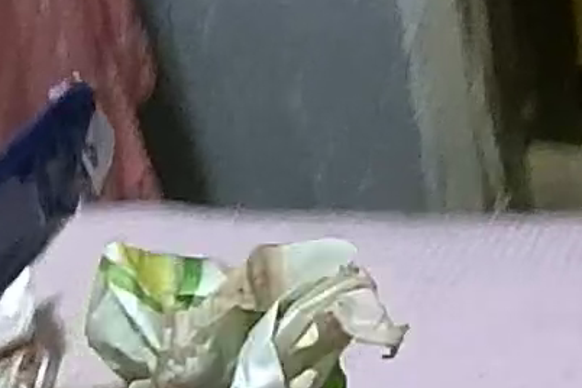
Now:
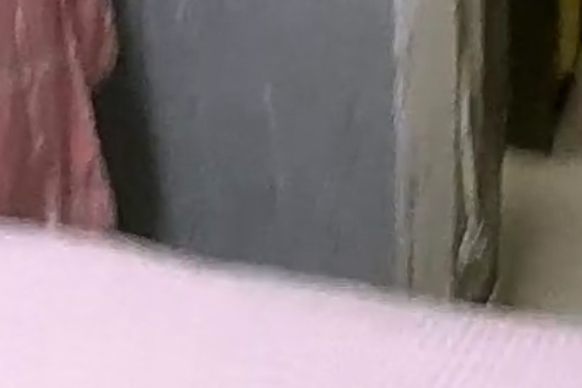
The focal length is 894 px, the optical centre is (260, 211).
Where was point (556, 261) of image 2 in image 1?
out of view
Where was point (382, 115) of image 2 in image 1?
[404, 103]
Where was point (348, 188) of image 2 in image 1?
[382, 177]
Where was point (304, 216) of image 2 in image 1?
[345, 209]
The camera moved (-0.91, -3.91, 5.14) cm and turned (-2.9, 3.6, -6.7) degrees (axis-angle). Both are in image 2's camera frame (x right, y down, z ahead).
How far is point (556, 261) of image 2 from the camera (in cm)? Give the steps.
Match in image 1: out of view, so can't triangulate
Estimated depth ≈ 119.3 cm
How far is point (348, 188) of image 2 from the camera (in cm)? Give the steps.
Match in image 1: (382, 177)
Lens distortion: small
With the camera's turn undone = (382, 177) rotated by (2.9, -3.6, 6.7) degrees = (331, 143)
Shift in y = 143 − 188 = -45 px
Pixels from centre = 143 − 211 = -68 px
Depth = (focal length × move down − pixels from centre × move ahead) / shift = (894 × (-3.91) − (-68) × 5.14) / (-45) = (-3495.54 − (-349.52)) / (-45) = -3146.02 / (-45) = 69.9 cm
